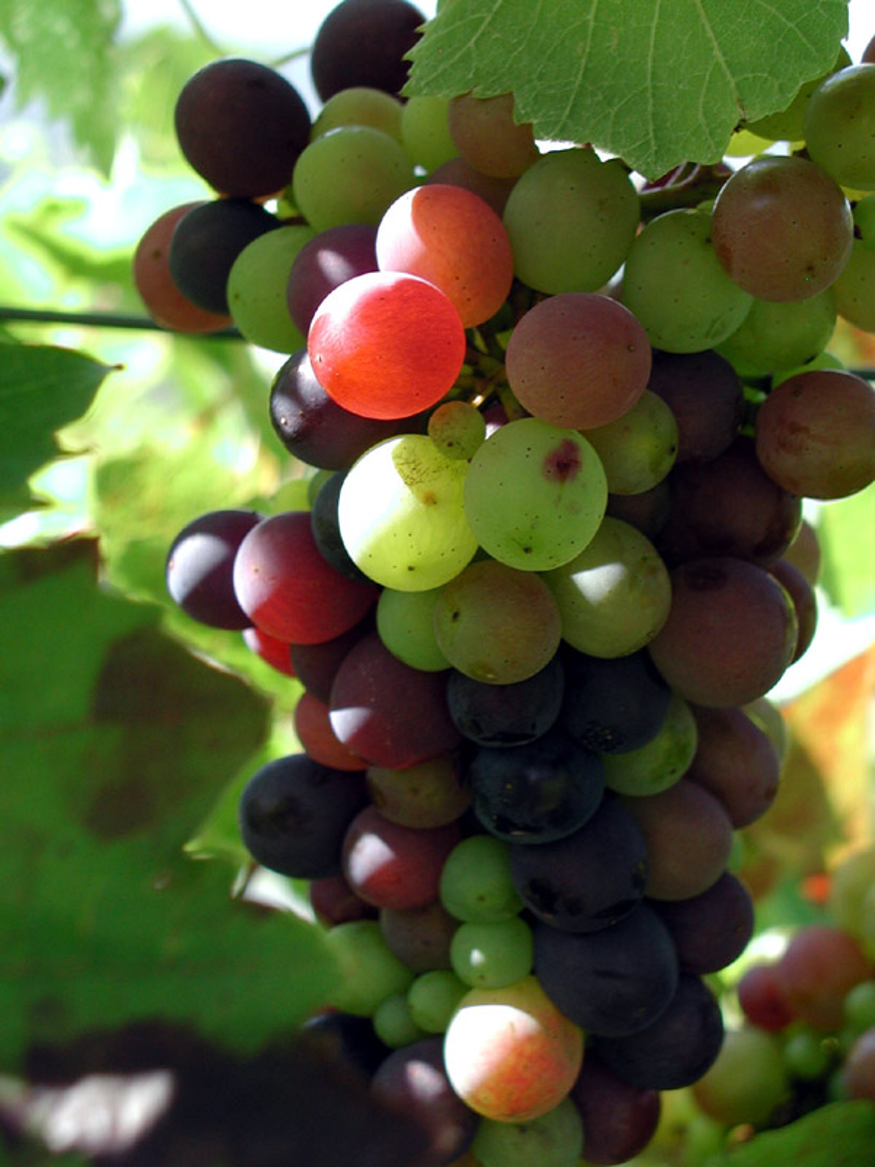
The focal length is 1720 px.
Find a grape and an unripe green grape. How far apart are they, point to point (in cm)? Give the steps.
Grape: at (387, 344), depth ≈ 16.2 cm
Unripe green grape: at (570, 221), depth ≈ 17.4 cm
Offset in the image plane ≈ 2.3 cm
Depth offset = 17.4 - 16.2 = 1.2 cm
Total distance = √(offset in the image plane² + depth offset²) = √(2.3² + 1.2²) = 2.6 cm
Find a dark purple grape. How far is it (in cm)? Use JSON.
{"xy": [585, 873], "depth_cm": 17.8}
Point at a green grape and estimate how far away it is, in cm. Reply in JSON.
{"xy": [406, 514], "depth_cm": 16.8}
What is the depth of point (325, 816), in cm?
19.5
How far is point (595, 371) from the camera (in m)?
0.163
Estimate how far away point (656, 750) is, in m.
0.184
